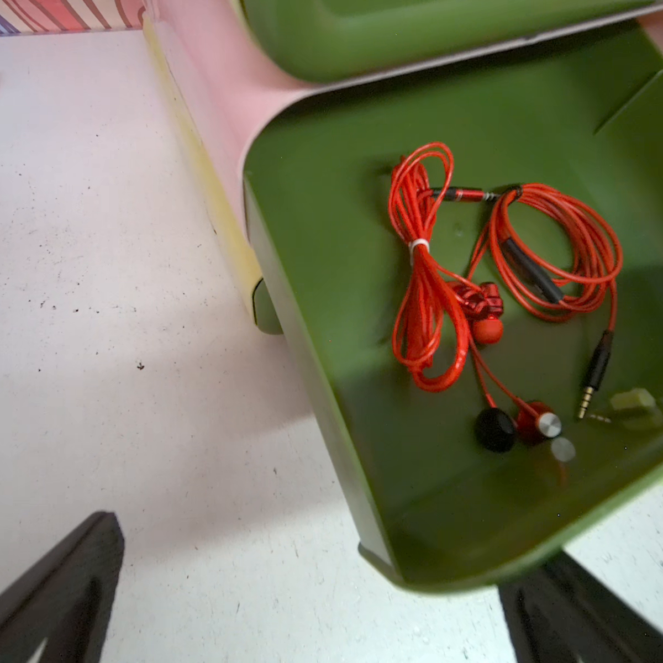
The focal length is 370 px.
Prompt: What translation, sideways and vertical only, points the jaws at the green drawer at (576, 114)?
Response: 12.6 centimeters right, then 9.2 centimeters up

Prompt: Would the gripper still be short of the green drawer at (576, 114) after advancing 9 centimeters in the direction it points? Yes or no?
Response: yes

